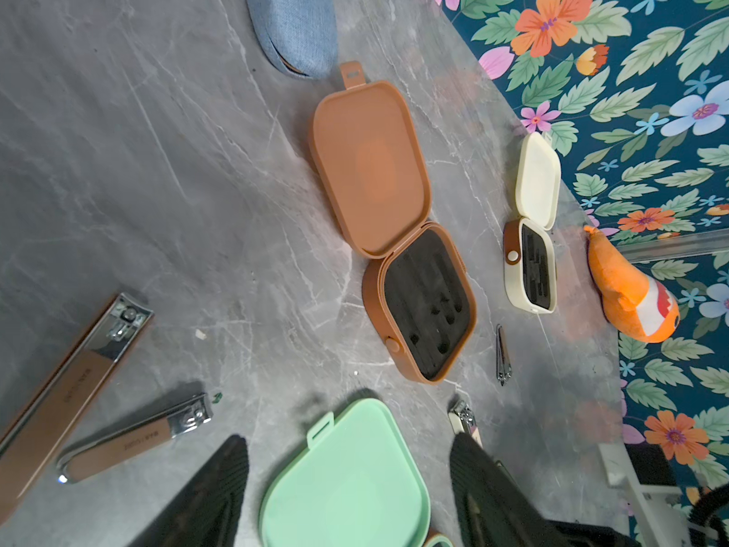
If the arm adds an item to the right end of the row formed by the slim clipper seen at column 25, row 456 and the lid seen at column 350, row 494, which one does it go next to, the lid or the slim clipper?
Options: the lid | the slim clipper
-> the lid
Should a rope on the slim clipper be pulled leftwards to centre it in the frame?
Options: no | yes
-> no
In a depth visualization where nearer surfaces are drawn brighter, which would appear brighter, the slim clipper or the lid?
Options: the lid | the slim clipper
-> the slim clipper
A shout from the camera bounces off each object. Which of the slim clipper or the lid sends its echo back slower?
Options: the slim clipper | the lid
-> the lid
